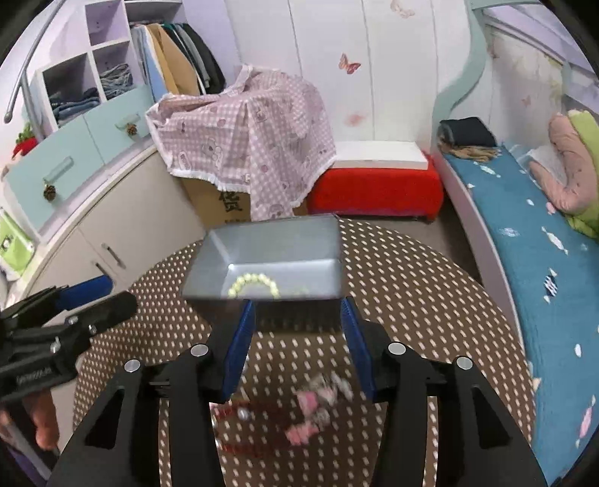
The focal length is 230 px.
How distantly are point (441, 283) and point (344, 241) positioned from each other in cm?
13.3

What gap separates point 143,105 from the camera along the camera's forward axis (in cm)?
72.7

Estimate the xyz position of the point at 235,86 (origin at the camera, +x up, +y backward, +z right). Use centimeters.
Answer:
(88.0, -106.1, -35.2)

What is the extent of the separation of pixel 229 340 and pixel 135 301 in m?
0.09

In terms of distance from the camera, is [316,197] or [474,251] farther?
[316,197]

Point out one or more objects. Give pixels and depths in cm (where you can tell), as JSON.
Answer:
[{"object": "red bench", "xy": [375, 186], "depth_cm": 117.1}, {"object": "blue sheet", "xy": [545, 262]}, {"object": "grey metal tin", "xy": [209, 269], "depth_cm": 24.2}, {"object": "dark red bead string", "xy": [239, 414]}, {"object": "pale green bead bracelet", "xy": [254, 283]}, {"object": "pink checked cloth", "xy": [254, 149], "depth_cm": 68.6}]

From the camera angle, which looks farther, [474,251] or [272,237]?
[474,251]

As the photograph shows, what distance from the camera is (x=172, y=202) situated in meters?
0.91

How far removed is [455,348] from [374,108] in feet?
4.58

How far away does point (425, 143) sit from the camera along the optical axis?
4.104ft

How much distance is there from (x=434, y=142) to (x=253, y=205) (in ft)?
3.89

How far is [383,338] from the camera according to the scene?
8.3 cm

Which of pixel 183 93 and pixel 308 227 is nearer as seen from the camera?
pixel 308 227

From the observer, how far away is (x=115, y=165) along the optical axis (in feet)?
2.22

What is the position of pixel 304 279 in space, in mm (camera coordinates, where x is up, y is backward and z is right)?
(-41, -266, 6)

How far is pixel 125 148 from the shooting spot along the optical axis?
0.70 m

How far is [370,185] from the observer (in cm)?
117.3

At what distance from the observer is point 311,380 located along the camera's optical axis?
0.596 feet
